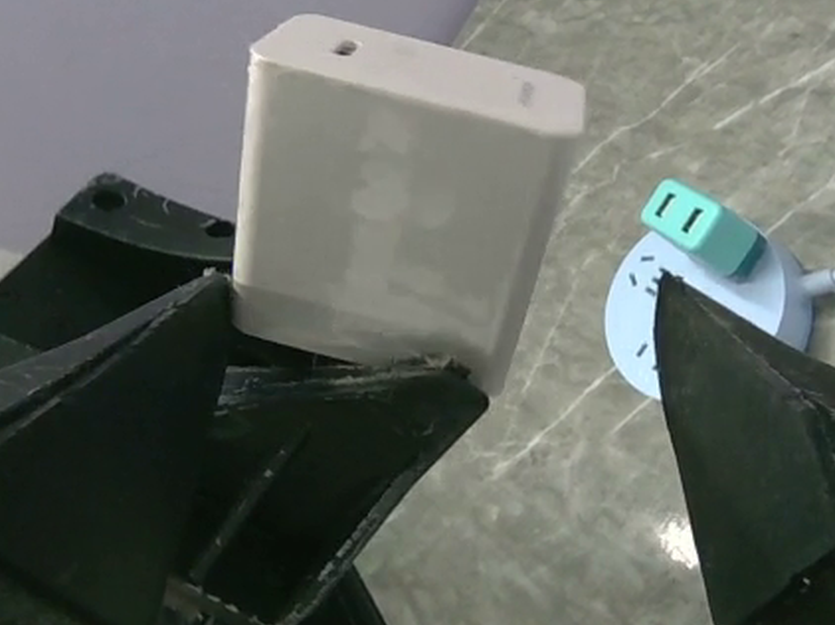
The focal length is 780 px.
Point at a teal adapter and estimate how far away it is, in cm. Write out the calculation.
Location: (703, 228)
Edges: (654, 195), (754, 262)
Apparent size = √((754 − 654)² + (262 − 195)²) = 120 px
Real size ≈ 5.5 cm
Depth = focal length × real size / apparent size = 780 × 5.5 / 120 = 35.8 cm
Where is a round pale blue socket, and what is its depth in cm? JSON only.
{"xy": [764, 299], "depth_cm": 35.8}
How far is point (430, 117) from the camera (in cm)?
11.8
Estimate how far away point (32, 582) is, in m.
0.08
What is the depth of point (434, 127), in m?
0.12
